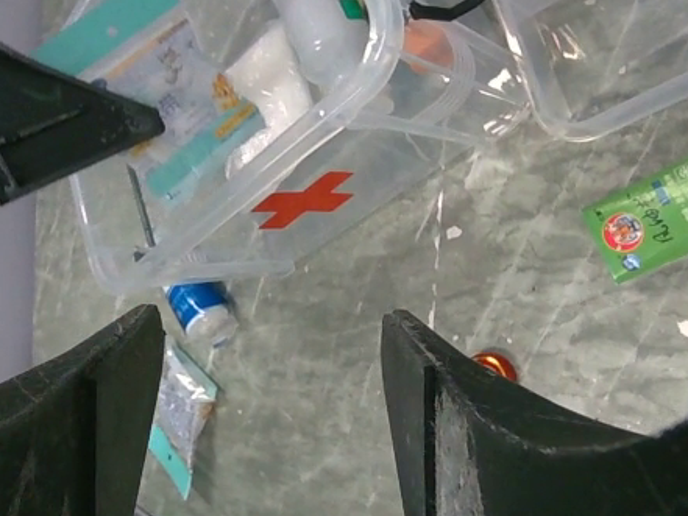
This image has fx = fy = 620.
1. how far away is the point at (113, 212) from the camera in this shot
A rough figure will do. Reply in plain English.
The distance from the camera to the point at (113, 212) is 35 centimetres.
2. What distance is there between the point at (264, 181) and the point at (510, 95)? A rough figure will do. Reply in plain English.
The vector from the point at (264, 181) to the point at (510, 95) has a length of 13 centimetres.
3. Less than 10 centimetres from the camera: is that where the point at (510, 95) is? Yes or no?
No.
